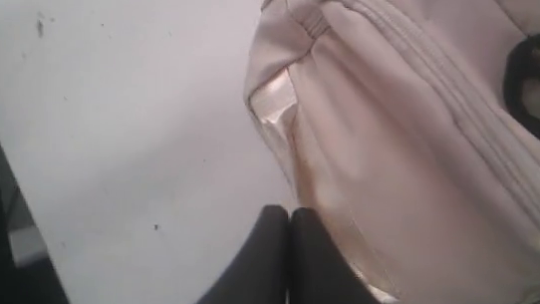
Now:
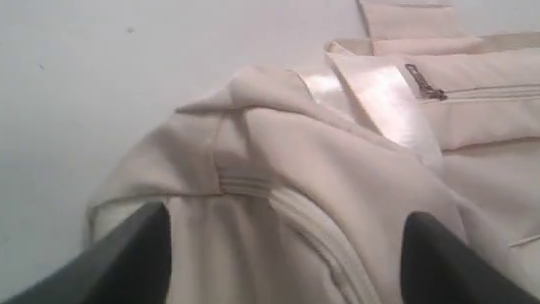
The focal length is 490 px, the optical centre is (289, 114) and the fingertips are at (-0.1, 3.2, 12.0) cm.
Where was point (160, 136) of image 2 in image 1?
[261, 31]
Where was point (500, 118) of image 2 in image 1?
out of view
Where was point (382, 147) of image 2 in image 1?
out of view
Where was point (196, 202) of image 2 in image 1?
[306, 58]
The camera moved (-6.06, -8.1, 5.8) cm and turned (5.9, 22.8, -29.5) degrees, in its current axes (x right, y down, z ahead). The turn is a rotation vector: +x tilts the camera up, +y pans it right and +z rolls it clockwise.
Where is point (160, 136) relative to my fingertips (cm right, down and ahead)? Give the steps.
Match in image 1: (261, 31)
Lens distortion: small
With the camera's turn undone = (261, 31) rotated by (-5.9, -22.8, 29.5) degrees = (98, 20)
Parallax in y = 20 - 136 = -116 px
Pixels from centre = 20 - 114 = -94 px
Depth = (focal length · move down - pixels from centre · move ahead) / parallax = (490 · (-8.1) - (-94) · 5.8) / (-116) = (-3969 - (-545.2)) / (-116) = -3423.8 / (-116) = 29.5 cm
Right of the camera = (x - centre x) · depth / focal length = (160 - 289) · 29.5 / 490 = -7.8 cm
Down from the camera = (y - centre y) · depth / focal length = (136 - 114) · 29.5 / 490 = 1.3 cm
Offset = (right, down, depth) - fingertips = (-7.8, 1.3, 29.5) - (-0.1, 3.2, 12.0) = (-7.7, -1.9, 17.5) cm
Between the fingers? no
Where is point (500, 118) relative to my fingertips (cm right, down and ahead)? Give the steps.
Match in image 1: out of view, so can't triangulate
Estimated depth ≈ 32.5 cm
Right of the camera = (x - centre x) · depth / focal length = (500 - 289) · 32.5 / 490 = 14.0 cm
Down from the camera = (y - centre y) · depth / focal length = (118 - 114) · 32.5 / 490 = 0.3 cm
Offset = (right, down, depth) - fingertips = (14.0, 0.3, 32.5) - (-0.1, 3.2, 12.0) = (14.1, -2.9, 20.5) cm
Between the fingers? no
